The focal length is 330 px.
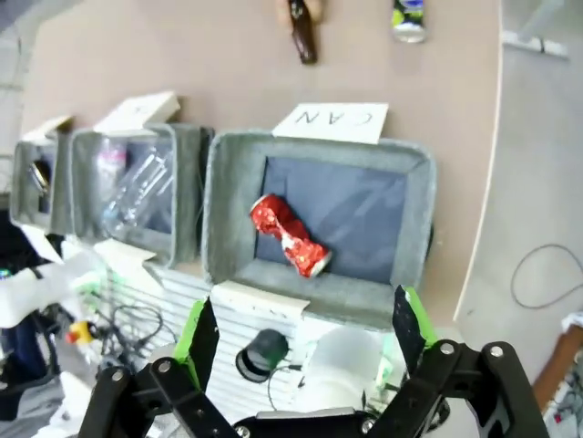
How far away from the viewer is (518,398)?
0.073 meters

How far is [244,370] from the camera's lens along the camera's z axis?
63.2 cm

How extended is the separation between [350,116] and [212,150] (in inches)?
7.18

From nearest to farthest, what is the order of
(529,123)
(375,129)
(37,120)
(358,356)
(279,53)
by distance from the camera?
1. (375,129)
2. (279,53)
3. (358,356)
4. (37,120)
5. (529,123)

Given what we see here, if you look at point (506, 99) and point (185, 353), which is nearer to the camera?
point (185, 353)

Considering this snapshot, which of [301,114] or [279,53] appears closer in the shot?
[301,114]

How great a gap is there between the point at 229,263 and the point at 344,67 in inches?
13.39

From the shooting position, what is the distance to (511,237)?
1166 millimetres

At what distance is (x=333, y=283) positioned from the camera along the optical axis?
0.479 m

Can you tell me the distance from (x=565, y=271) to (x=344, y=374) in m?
1.252

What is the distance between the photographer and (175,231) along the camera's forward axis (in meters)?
0.468

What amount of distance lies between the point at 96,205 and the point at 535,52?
1.652 meters

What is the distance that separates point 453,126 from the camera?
0.408 m

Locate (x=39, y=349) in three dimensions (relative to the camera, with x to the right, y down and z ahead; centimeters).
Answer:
(-166.8, 82.0, 164.1)

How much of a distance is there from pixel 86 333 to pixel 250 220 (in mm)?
782

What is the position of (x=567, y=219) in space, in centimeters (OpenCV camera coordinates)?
(117.2, -2.4, 106.0)

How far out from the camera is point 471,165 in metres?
0.408

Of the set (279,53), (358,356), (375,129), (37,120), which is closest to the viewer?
(375,129)

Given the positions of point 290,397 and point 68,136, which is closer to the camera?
point 68,136

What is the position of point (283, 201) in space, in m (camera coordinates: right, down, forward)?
(-0.011, -0.035, 0.492)

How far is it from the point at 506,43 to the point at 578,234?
0.869 metres

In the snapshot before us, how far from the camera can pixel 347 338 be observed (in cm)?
59.6

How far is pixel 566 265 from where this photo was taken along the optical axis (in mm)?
1082
